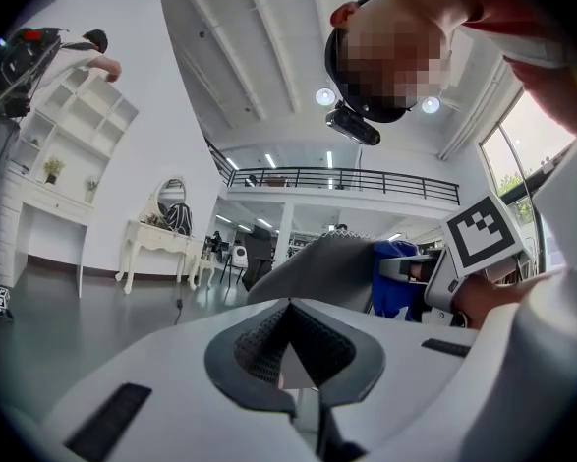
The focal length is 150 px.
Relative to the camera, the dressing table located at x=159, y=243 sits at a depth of 144 centimeters.
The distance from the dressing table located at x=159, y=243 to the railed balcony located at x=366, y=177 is 502 centimeters.
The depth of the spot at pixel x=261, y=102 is 478 centimeters.
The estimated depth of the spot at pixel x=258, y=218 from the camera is 735 centimeters.
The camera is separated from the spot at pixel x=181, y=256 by 217 centimeters.
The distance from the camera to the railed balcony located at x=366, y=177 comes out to 407 centimeters.
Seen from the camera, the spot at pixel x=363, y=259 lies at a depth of 25 centimeters.
